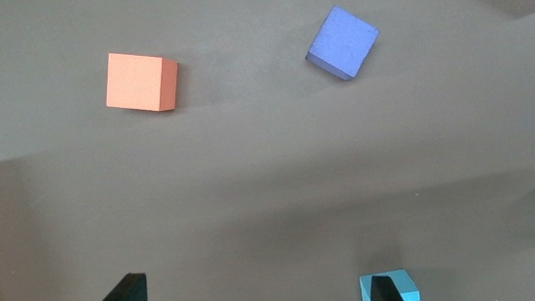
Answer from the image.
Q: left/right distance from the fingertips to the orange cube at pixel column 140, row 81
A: 149 millimeters left.
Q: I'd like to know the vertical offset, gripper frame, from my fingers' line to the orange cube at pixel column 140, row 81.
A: 104 millimeters up.
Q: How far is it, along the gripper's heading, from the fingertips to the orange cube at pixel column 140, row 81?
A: 264 millimeters.
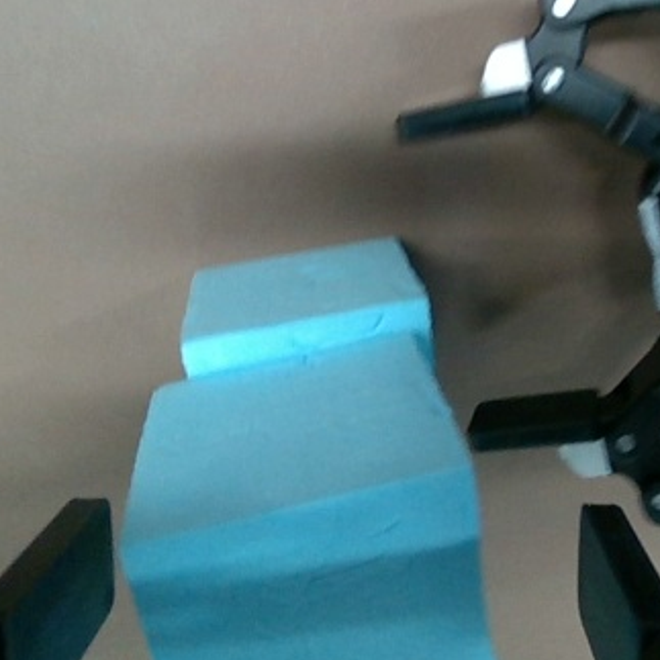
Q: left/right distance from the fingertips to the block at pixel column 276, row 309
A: 22 millimeters left.
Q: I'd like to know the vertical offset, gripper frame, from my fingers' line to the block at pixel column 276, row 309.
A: 35 millimeters up.
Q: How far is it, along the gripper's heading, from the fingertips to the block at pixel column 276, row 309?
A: 46 millimeters.
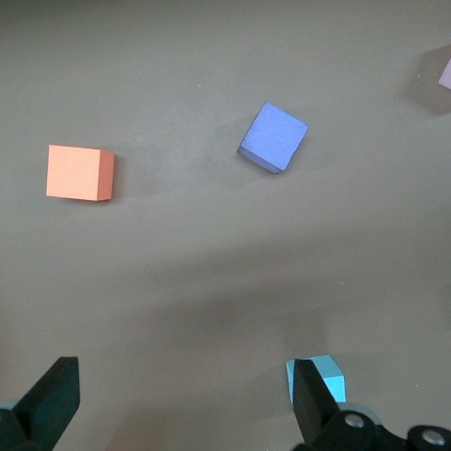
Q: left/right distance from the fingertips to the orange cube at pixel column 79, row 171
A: 142 millimeters left.
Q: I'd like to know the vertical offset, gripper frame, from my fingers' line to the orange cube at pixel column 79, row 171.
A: 107 millimeters up.
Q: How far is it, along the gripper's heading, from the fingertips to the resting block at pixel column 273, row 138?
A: 267 millimeters.
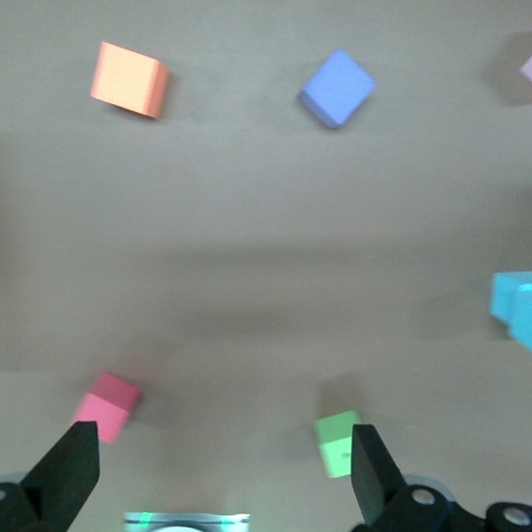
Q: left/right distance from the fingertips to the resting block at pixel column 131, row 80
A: 125 millimeters left.
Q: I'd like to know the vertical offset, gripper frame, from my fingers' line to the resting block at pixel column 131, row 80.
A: 244 millimeters up.
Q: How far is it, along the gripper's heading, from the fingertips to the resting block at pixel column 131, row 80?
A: 327 millimeters.
